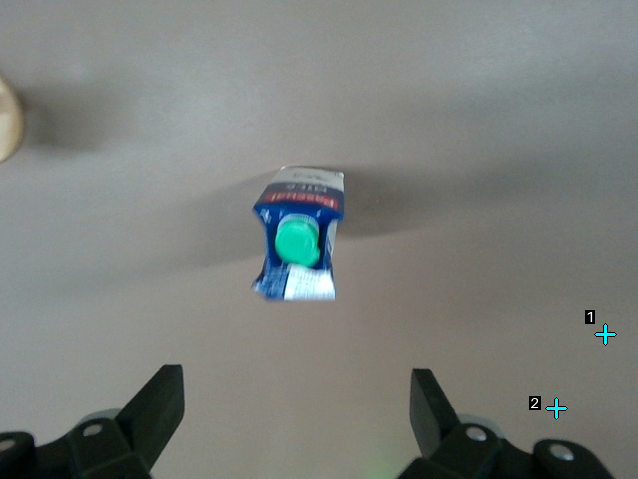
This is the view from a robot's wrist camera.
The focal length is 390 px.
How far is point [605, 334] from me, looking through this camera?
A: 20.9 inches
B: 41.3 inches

A

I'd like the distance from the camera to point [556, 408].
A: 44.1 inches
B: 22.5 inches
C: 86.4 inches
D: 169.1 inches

B

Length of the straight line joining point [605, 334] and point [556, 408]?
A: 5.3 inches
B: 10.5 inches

A

